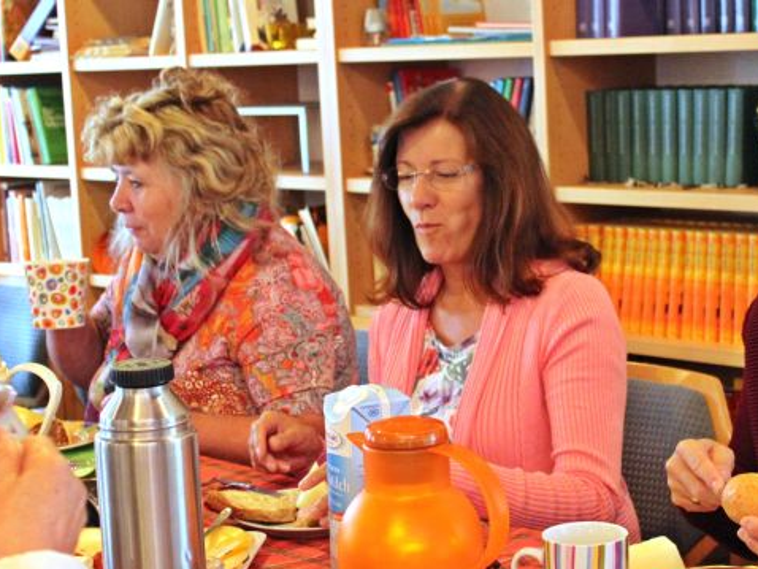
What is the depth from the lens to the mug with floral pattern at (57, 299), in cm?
247.1
